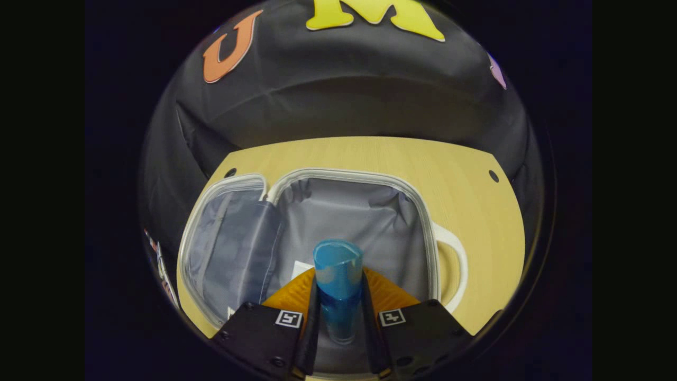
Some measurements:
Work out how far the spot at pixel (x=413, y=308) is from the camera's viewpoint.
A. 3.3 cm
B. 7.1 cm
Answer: B. 7.1 cm
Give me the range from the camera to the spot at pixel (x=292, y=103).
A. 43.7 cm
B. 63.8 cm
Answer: A. 43.7 cm
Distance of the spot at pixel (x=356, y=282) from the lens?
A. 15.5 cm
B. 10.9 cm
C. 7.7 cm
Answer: B. 10.9 cm
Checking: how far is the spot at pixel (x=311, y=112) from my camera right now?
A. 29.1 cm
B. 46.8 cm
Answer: B. 46.8 cm
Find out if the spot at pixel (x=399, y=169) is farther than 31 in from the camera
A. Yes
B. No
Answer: B. No
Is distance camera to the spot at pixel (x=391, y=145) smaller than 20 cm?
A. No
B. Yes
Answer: A. No
